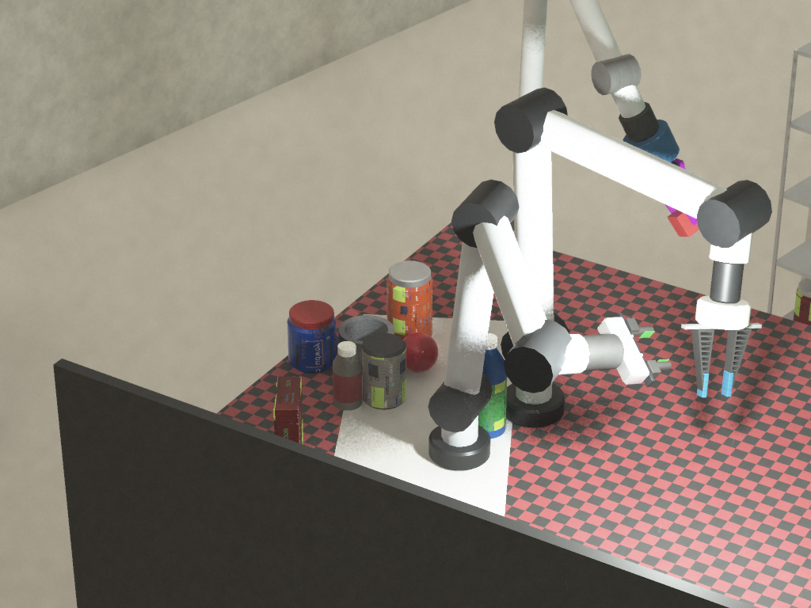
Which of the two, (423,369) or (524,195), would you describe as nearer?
(524,195)

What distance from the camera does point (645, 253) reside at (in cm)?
572.9

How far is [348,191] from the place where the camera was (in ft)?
19.770

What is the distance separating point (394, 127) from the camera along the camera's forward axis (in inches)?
250.79

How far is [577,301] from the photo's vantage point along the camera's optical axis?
12.896 ft

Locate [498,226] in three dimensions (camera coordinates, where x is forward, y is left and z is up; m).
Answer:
(3.220, -0.138, 0.116)

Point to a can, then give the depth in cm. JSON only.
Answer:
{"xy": [384, 370], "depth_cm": 358.2}

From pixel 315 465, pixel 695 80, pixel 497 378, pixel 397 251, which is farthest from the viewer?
pixel 695 80

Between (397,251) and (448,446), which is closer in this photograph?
(448,446)

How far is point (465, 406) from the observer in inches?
134.21

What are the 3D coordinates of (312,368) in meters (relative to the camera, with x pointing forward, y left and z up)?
(3.711, 0.159, -0.111)

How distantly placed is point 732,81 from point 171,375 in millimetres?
2288

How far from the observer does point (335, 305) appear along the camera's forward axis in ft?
18.039

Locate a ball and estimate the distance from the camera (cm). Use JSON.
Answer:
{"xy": [420, 352], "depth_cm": 368.1}

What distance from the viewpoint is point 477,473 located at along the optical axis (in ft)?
11.386

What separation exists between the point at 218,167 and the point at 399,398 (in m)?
2.640

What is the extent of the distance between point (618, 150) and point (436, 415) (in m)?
0.515

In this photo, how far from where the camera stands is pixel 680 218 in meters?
3.543

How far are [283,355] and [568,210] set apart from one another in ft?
3.451
